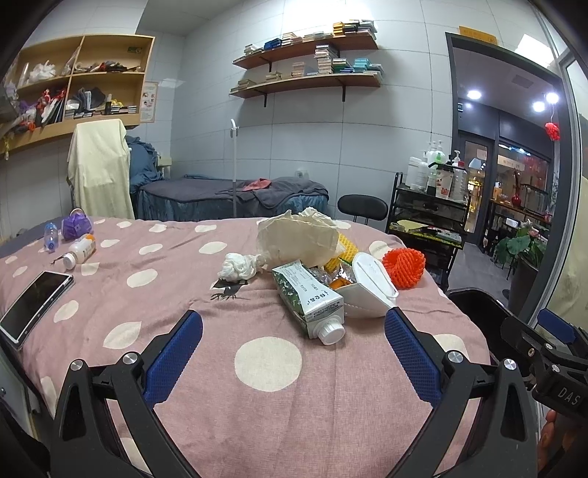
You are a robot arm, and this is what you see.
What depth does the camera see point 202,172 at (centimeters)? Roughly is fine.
I'd estimate 225 centimeters.
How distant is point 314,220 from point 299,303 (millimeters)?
I get 129 millimeters.
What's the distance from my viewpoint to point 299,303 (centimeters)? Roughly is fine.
It's 24 centimeters away.
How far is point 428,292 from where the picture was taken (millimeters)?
325 millimeters.
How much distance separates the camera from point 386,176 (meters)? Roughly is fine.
The camera is 1.31 meters from point 386,176.
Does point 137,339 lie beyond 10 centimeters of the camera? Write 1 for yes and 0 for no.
1
